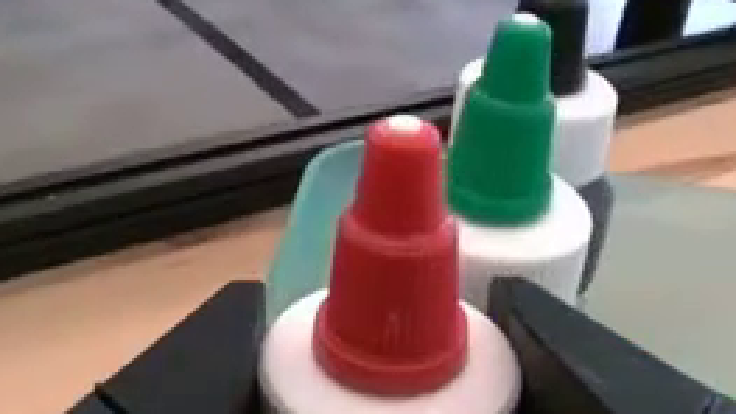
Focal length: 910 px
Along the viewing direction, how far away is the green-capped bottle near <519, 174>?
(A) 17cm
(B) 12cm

B

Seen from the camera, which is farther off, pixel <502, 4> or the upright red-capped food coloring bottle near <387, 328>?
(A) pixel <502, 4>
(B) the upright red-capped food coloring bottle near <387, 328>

A

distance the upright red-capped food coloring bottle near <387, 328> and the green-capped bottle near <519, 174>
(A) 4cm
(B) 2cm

A

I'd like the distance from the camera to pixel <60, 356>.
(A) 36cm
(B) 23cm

B

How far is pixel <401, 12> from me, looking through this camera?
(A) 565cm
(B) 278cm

B

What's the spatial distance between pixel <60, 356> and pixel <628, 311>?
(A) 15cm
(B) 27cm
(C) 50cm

A

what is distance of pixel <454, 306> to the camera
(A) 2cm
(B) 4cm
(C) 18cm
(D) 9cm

D

